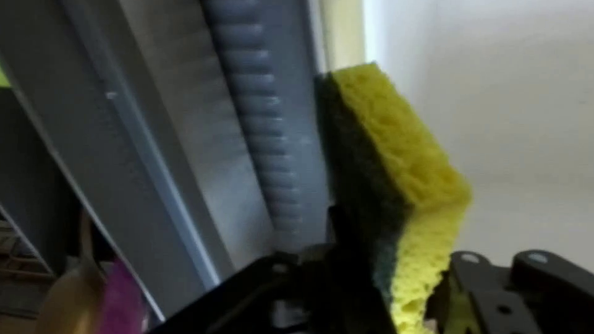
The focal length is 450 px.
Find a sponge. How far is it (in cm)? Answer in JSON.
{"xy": [399, 187], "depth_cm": 9.3}
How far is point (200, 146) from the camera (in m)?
0.210
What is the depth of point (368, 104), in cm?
11.6
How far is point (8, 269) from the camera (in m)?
0.402
